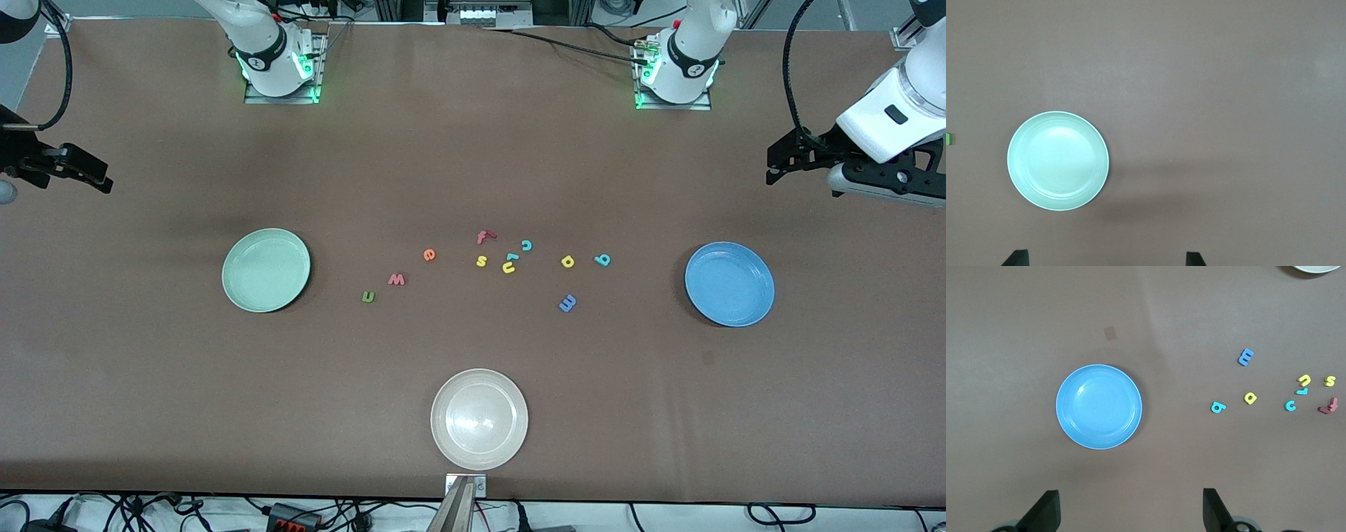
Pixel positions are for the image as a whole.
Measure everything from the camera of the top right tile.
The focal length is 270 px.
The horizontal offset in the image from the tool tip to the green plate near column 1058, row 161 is 12.6 cm left.
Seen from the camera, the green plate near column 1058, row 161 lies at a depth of 54.4 cm.
